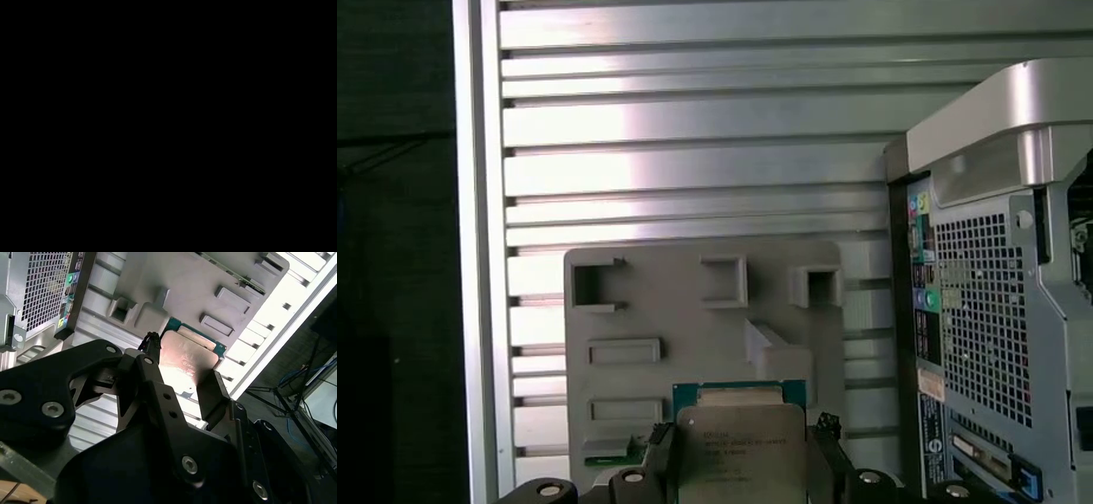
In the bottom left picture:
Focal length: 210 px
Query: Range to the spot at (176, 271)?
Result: 12.2 inches
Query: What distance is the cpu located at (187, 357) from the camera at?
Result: 6.0 inches
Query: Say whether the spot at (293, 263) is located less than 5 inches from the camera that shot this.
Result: No
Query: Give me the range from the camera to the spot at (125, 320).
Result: 12.3 inches
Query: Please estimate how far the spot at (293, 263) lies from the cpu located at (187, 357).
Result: 10.8 inches
